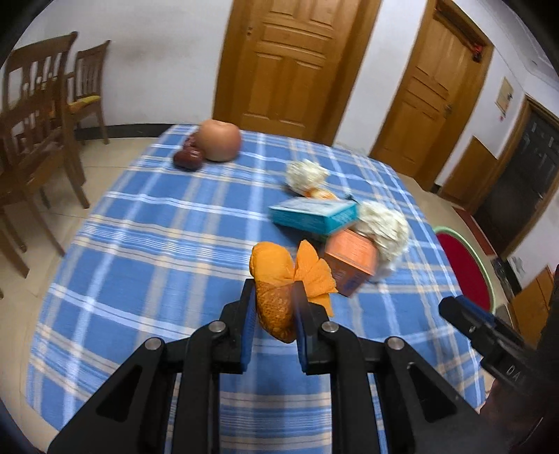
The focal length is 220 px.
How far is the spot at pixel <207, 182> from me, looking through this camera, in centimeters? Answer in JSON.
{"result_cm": 28.1}
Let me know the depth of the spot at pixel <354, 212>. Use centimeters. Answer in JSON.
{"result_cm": 20.2}
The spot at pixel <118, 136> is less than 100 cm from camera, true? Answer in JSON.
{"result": false}
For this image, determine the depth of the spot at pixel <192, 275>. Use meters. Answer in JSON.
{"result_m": 0.185}
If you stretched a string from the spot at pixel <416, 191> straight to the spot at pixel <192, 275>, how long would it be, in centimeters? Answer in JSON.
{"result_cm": 230.6}
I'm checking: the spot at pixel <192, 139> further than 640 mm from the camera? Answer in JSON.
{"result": false}
